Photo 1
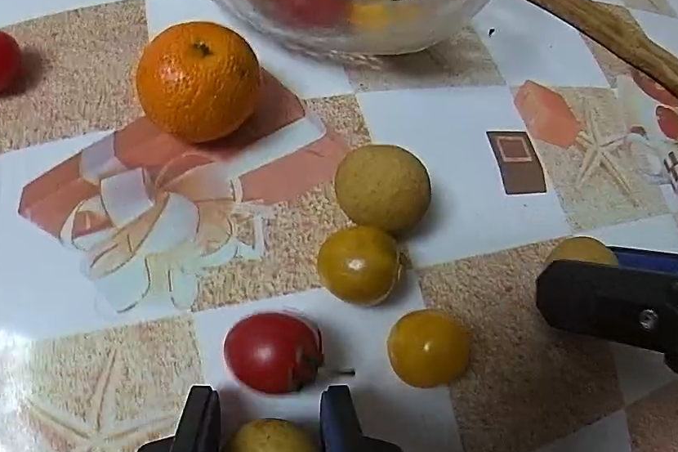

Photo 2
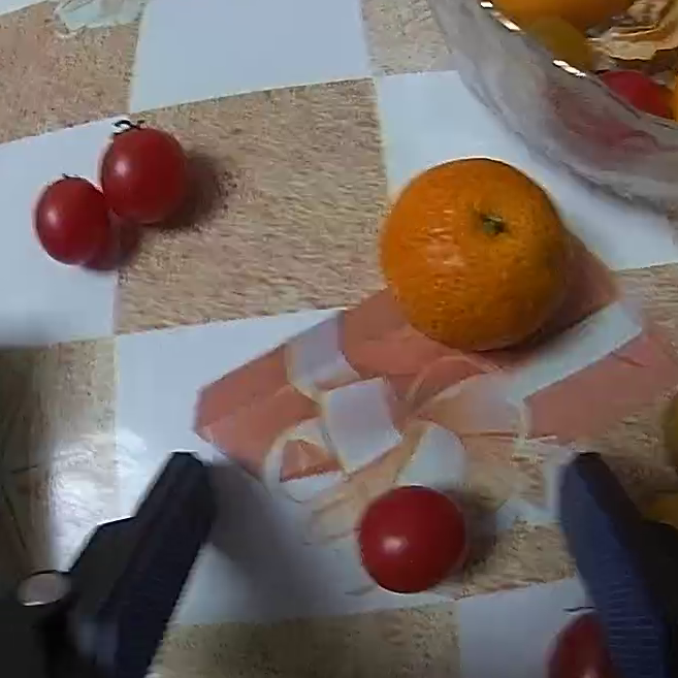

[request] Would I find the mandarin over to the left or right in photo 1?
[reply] Left
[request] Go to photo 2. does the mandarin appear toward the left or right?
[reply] Right
